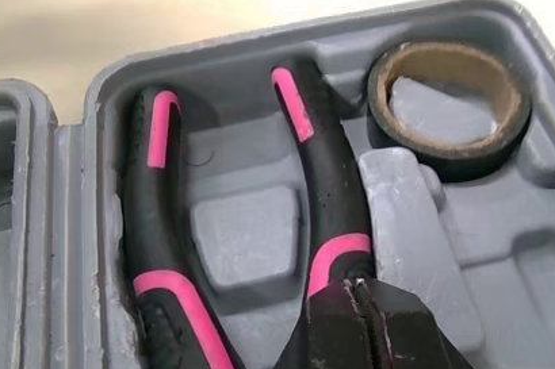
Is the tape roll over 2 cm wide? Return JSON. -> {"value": true}
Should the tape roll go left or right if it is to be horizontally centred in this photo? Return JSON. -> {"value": "left"}
